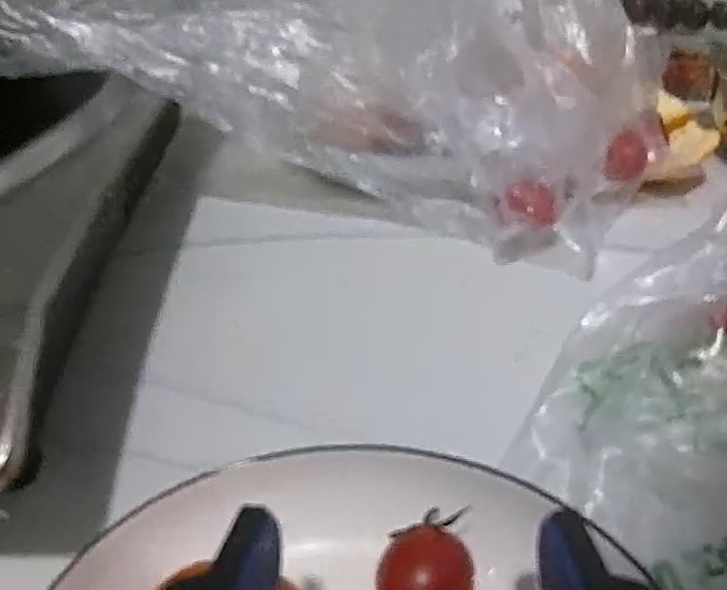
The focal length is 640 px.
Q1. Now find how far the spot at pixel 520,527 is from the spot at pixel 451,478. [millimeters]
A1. roughly 24 mm

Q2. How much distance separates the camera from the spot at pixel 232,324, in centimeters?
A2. roughly 28.2 cm

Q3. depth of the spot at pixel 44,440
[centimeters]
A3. roughly 23.2 cm

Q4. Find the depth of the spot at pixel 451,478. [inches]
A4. roughly 6.6 in

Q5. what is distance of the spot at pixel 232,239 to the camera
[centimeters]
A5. roughly 34.2 cm

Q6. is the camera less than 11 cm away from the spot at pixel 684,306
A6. no

